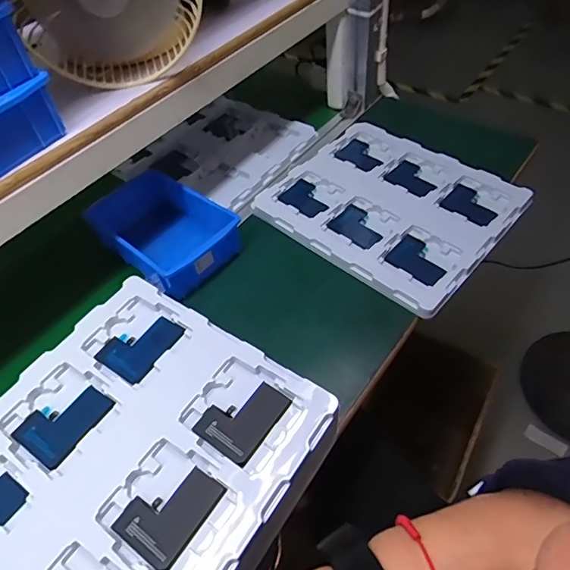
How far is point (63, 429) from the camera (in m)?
0.436
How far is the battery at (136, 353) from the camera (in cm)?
48.9
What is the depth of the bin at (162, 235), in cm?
65.8
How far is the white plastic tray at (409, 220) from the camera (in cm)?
69.0
